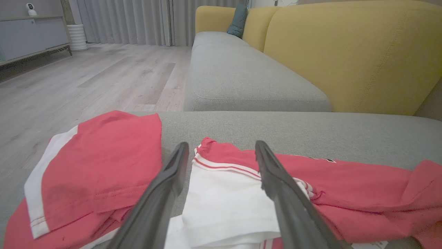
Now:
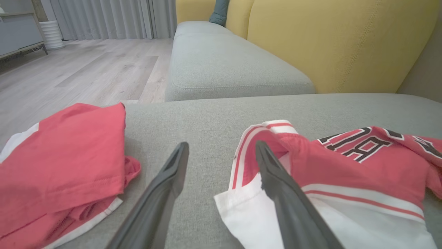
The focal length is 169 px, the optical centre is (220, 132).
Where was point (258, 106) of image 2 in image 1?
[278, 122]
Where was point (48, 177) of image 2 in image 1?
[95, 179]
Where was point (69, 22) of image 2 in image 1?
[94, 26]
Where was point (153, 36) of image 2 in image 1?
[171, 43]
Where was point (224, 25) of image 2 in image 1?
[241, 37]
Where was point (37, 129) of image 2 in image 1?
[76, 132]
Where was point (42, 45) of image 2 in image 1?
[68, 47]
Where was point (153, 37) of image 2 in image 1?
[171, 44]
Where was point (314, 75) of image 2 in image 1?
[330, 93]
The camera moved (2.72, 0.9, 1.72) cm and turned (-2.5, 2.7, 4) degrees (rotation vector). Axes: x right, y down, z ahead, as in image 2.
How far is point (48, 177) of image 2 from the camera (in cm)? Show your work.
Same point in image 1: (95, 179)
Lens distortion: too large to triangulate
Depth ~ 15.2 cm
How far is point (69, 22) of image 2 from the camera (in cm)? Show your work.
Same point in image 1: (94, 26)
Lens distortion: too large to triangulate
Depth ~ 281.9 cm
